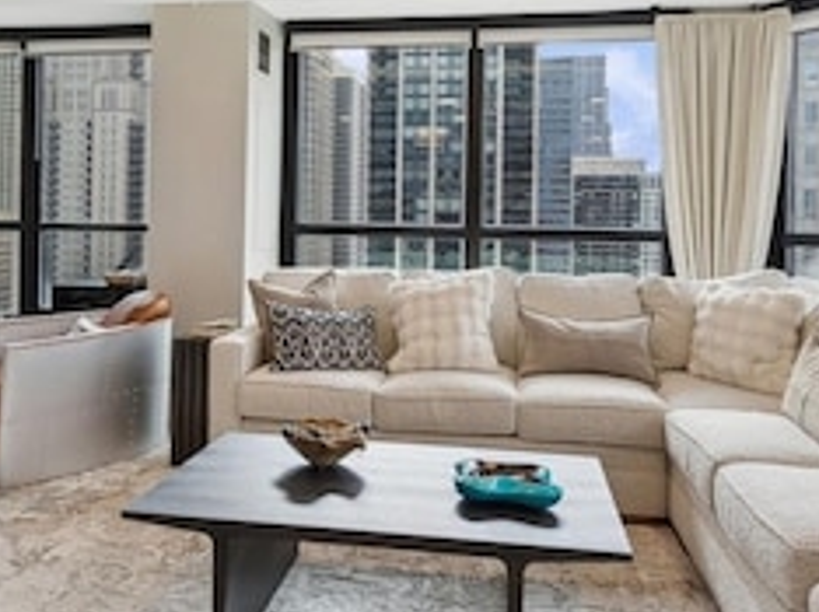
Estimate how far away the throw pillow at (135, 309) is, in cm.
389.8
